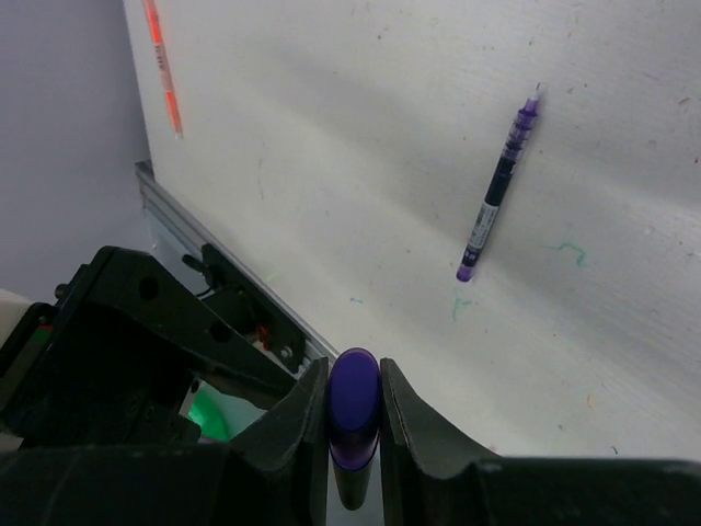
Q: Checking: how far is the spot at (240,415) from my camera right now?
1: 45.8 centimetres 2: 75.1 centimetres 3: 28.0 centimetres 4: 123.2 centimetres
A: 2: 75.1 centimetres
Q: Checking: how far is the spot at (245,132) from my camera right now?
1: 63.5 centimetres 2: 40.0 centimetres 3: 160.4 centimetres 4: 100.9 centimetres
A: 2: 40.0 centimetres
Q: Checking: how far is the spot at (138,309) from my camera right now?
1: 6.3 centimetres 2: 13.6 centimetres 3: 29.6 centimetres
A: 2: 13.6 centimetres
Q: Checking: how far is the spot at (81,70) from my camera right now?
1: 52.1 centimetres 2: 29.9 centimetres 3: 17.1 centimetres
A: 1: 52.1 centimetres
Q: Checking: how far is the spot at (644,433) from my camera right now?
1: 34.0 centimetres 2: 23.4 centimetres
A: 2: 23.4 centimetres
Q: Checking: how far is the spot at (314,306) from my camera right now?
1: 12.6 centimetres 2: 23.4 centimetres 3: 43.6 centimetres
A: 3: 43.6 centimetres
Q: I'd like the distance from the camera to the spot at (294,255).
1: 21.8 centimetres 2: 83.4 centimetres 3: 163.2 centimetres 4: 42.6 centimetres
A: 4: 42.6 centimetres
